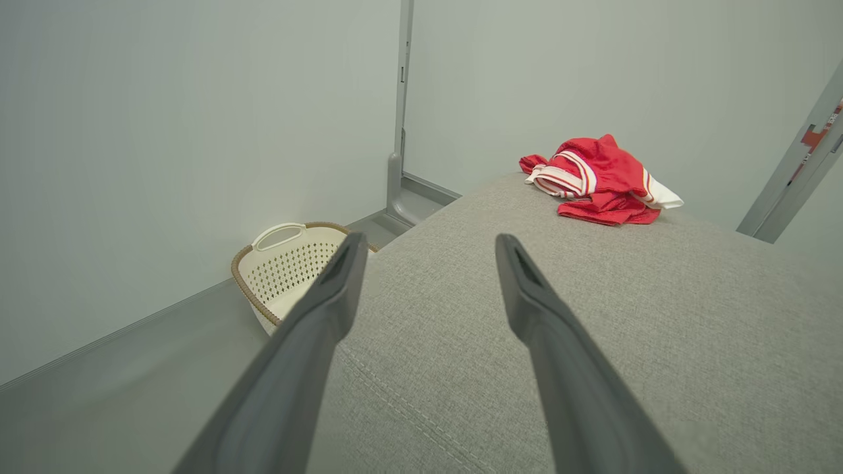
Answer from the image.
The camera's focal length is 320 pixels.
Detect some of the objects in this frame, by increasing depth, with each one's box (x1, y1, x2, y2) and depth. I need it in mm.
1. red and white cloth: [520, 134, 684, 225], 426 mm
2. white plastic laundry basket: [231, 222, 349, 334], 691 mm

